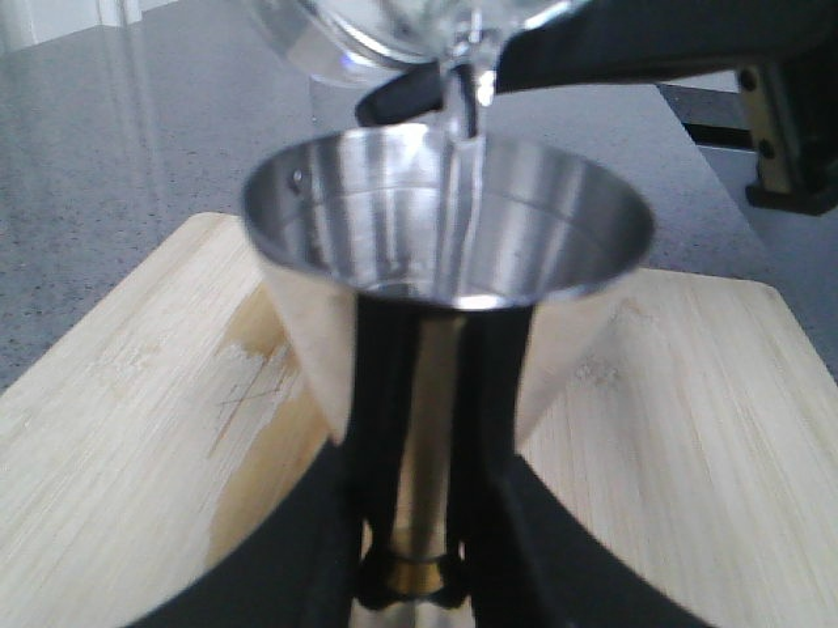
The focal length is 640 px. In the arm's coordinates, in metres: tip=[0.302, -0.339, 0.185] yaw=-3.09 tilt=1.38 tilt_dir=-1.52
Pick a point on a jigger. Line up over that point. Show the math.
Jigger: at (437, 314)
Going straight down, the gripper lands at: (417, 471)
Error right in the image ~ 0.000 m
Error up in the image ~ -0.038 m, ignoring height (the point only appears above the landing spot because of the viewpoint)
Image right, in the arm's axes = (cos(yaw), sin(yaw)) = (cos(-3.09), sin(-3.09)) = (-0.999, -0.052)
Image up, in the arm's axes = (-sin(yaw), cos(yaw)) = (0.052, -0.999)
Move = error right * image right + error up * image up = 0.000 * (-0.999, -0.052) + (-0.038) * (0.052, -0.999) = (-0.002, 0.038) m
Goal = tip + move = (0.302, -0.339) + (-0.002, 0.038) = (0.300, -0.301) m
Distance to move = sqrt((-0.002)**2 + 0.038**2) = 0.038 m
Already lined up (within 0.02 m)? 0.038 >= 0.02, so no
